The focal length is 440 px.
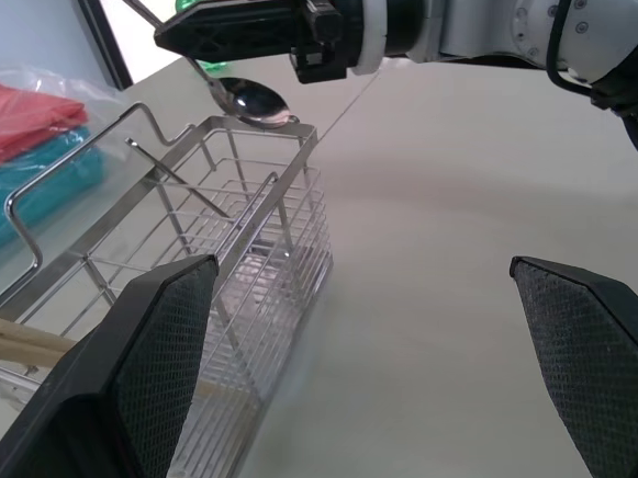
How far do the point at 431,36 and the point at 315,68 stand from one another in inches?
2.68

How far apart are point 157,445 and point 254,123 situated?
23.9 centimetres

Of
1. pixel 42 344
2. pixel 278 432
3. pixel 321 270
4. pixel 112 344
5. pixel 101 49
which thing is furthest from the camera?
pixel 101 49

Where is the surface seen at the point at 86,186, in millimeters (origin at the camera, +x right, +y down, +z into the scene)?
(-270, -61, 505)

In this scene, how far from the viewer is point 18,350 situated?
18.5 cm

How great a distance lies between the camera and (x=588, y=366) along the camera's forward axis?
7.4 centimetres

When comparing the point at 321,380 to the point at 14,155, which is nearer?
the point at 321,380

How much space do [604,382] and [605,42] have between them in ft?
0.75

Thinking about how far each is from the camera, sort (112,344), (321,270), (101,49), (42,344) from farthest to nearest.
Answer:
(101,49) → (321,270) → (42,344) → (112,344)

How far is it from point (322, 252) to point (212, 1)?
0.666 feet

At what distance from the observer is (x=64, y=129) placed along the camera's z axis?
48.2 centimetres

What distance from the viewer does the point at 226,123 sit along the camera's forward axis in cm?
29.9

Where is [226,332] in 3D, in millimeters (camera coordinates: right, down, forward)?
(-49, 50, 233)

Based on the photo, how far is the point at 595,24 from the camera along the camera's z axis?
222 mm

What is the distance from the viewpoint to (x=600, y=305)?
0.07m

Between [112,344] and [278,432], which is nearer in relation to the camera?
[112,344]

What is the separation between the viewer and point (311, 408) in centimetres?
28.5

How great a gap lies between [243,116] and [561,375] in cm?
24.2

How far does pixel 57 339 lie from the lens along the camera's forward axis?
20.3 centimetres

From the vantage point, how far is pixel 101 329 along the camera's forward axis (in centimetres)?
6.5

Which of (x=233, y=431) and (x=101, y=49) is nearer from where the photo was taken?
(x=233, y=431)

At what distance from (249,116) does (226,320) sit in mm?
130

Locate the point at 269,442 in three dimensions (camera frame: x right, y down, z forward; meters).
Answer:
(-0.031, 0.128, 0.272)
